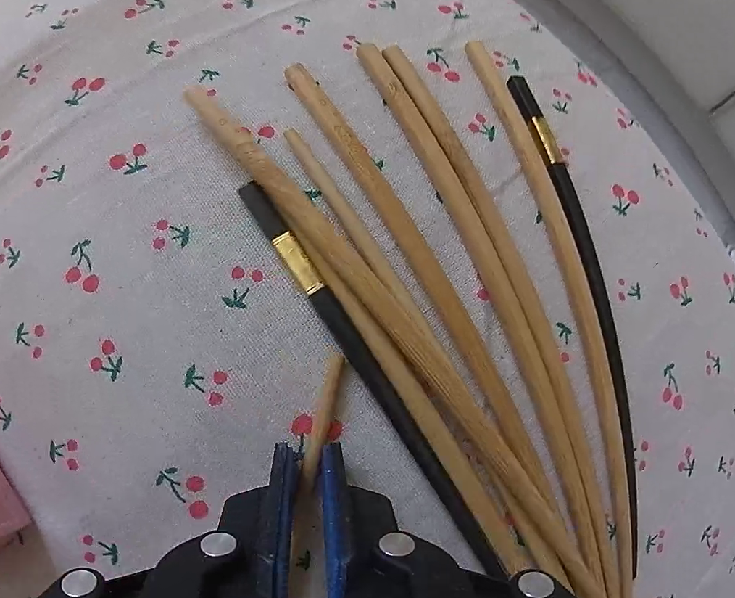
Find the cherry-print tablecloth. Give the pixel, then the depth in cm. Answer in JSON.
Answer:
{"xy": [57, 181], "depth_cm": 12.4}

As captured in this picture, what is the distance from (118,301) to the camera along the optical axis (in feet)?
0.388

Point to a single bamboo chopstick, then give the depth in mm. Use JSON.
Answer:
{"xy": [326, 399], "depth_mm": 119}

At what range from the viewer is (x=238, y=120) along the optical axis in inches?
5.45

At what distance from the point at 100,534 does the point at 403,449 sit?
0.308ft

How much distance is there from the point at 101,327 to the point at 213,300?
0.117 feet

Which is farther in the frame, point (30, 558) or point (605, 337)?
point (605, 337)

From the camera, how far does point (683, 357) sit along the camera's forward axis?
5.69 inches

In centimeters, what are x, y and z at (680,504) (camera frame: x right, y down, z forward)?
(12.8, 7.4, 13.0)

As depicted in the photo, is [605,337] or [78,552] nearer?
[78,552]

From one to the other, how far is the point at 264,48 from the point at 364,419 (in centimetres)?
13.7

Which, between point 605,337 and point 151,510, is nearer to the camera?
point 151,510

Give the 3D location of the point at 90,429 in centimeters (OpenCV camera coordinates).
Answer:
(-8.0, 3.7, 10.8)

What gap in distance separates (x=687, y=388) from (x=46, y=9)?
32.1cm

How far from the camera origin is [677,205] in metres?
0.162

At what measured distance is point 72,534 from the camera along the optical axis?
0.323 feet

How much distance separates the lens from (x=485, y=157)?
0.488 feet

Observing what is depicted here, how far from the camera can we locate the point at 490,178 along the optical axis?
0.147 m

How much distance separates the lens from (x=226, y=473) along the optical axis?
0.111m
